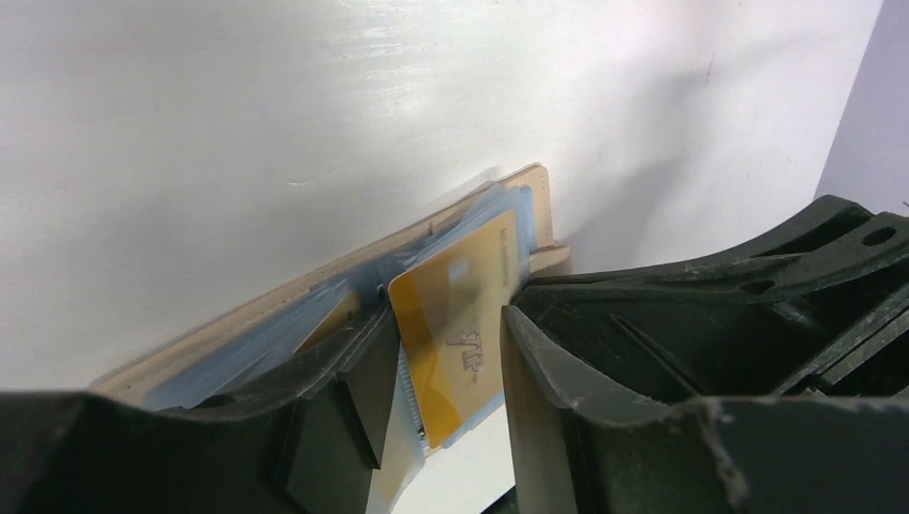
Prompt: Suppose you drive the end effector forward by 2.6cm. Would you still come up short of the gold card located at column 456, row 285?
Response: no

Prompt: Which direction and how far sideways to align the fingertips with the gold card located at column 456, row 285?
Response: 0.3cm to the right, approximately.

